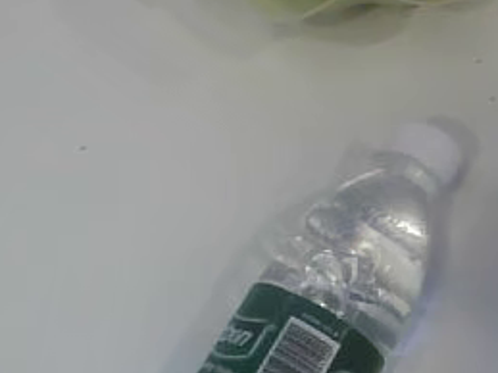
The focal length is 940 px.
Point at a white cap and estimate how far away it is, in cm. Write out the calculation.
Location: (425, 143)
Edges: (401, 128), (458, 168)
Size in pixels = √((458 - 401)² + (168 - 128)²) = 70 px
True size ≈ 2.8 cm
Depth = focal length · true size / size in pixels = 940 · 2.8 / 70 = 37.6 cm
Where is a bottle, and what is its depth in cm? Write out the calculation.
Location: (331, 302)
Edges: (258, 281), (386, 356)
Size in pixels = √((386 - 258)² + (356 - 281)²) = 148 px
True size ≈ 5.5 cm
Depth = focal length · true size / size in pixels = 940 · 5.5 / 148 = 34.9 cm
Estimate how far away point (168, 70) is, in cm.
48.8
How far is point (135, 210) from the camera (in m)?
0.457
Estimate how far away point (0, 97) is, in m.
0.507
